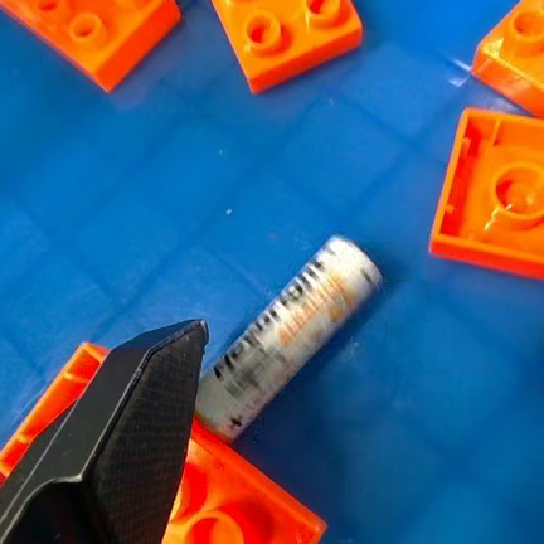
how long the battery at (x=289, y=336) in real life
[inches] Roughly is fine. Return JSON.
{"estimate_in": 2}
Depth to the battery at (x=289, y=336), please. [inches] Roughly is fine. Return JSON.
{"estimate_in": 4}
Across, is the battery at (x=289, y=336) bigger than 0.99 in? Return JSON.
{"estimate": false}
